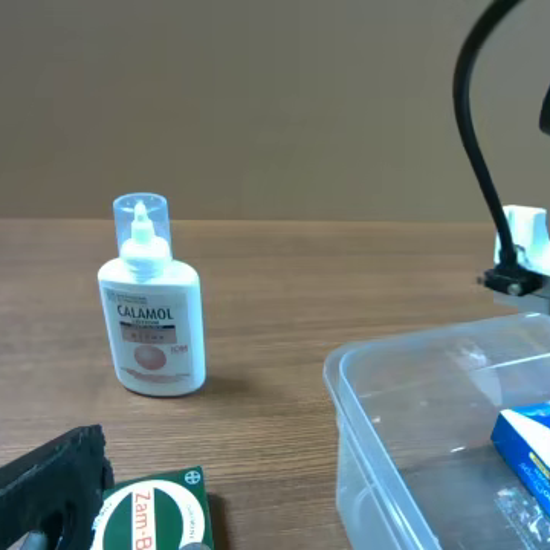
Input: Is the width of the small Calamol bottle under 30 mm?
[A] Yes
[B] No
Output: [B] No
Input: Which side of the image would the container at 423,387 move toward on its way to the green Zam-Buk box at 152,518, the left or the right?
[A] left
[B] right
Output: [A] left
Input: Looking at the picture, would you say the container at 423,387 is left or right of the small Calamol bottle?
[A] left
[B] right
Output: [B] right
Input: Using the small Calamol bottle as the anchor, which vertical direction in the image is the green Zam-Buk box at 152,518? Select up or down.
[A] down
[B] up
Output: [A] down
